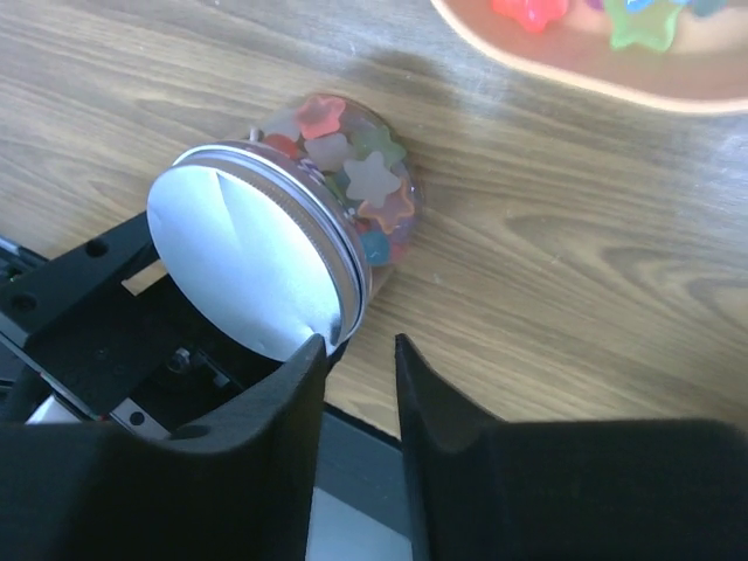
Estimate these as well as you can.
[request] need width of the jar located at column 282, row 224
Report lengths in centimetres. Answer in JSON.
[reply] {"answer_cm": 6.9}
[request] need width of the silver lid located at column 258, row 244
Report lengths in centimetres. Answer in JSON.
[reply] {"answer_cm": 7.6}
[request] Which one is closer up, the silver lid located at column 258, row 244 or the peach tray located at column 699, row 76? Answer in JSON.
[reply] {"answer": "peach tray"}
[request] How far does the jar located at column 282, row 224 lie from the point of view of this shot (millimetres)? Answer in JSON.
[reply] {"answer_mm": 131}
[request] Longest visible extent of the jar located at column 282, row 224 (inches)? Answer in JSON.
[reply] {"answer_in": 4.0}
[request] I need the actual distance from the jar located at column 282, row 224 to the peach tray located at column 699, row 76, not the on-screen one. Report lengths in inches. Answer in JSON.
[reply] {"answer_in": 4.2}
